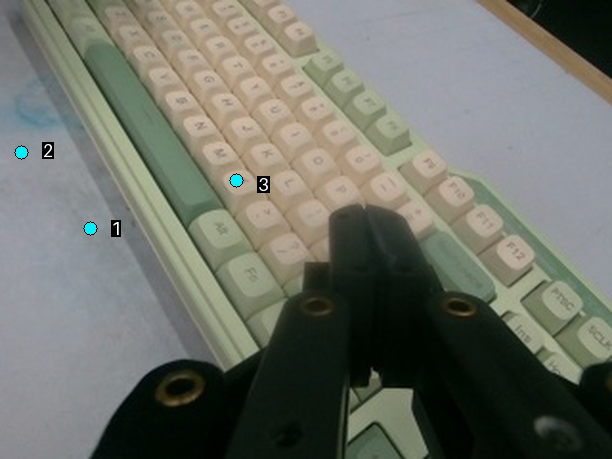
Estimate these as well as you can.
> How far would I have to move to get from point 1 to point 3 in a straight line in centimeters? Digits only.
6.8
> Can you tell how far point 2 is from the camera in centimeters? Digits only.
20.4
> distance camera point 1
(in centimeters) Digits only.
18.8
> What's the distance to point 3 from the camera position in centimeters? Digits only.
18.0
